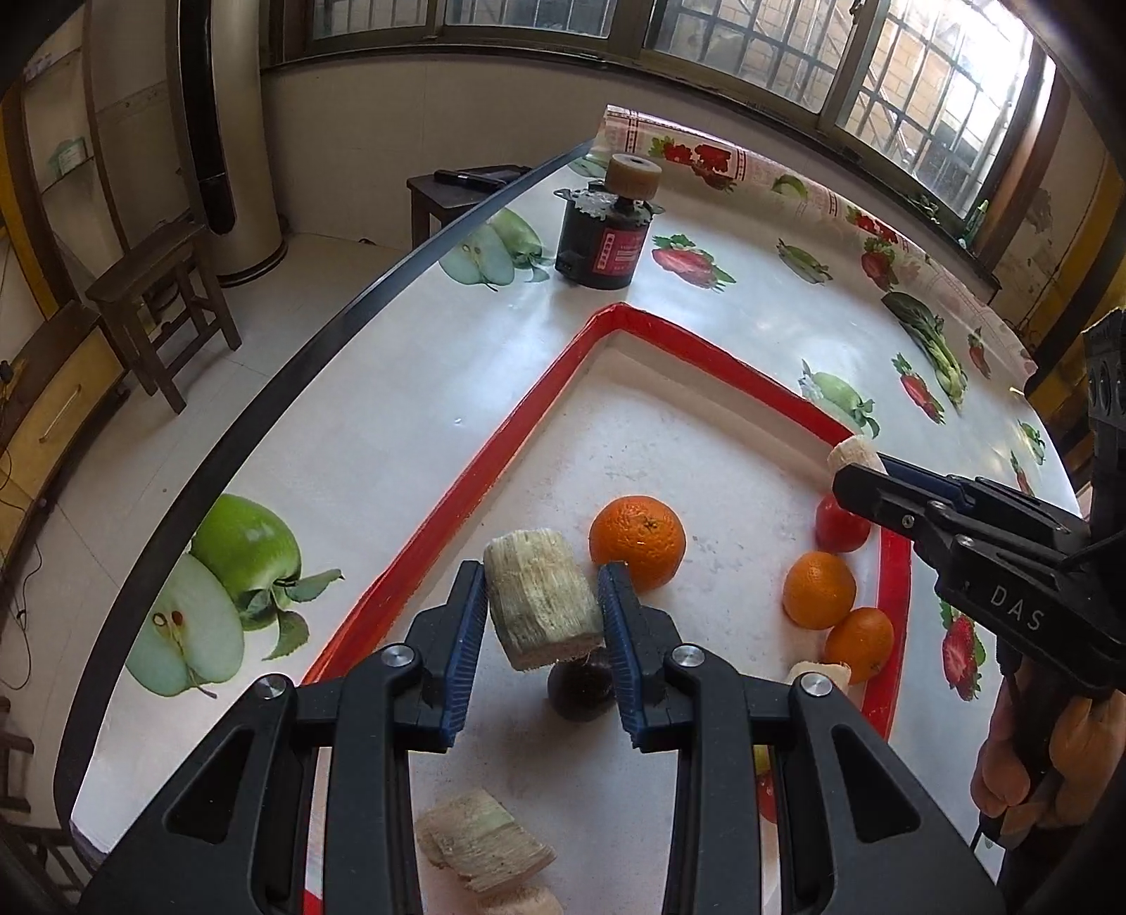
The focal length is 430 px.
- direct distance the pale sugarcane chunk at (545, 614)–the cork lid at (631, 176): 0.24 metres
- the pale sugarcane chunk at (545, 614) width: 0.03 metres
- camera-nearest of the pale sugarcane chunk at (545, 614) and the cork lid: The pale sugarcane chunk
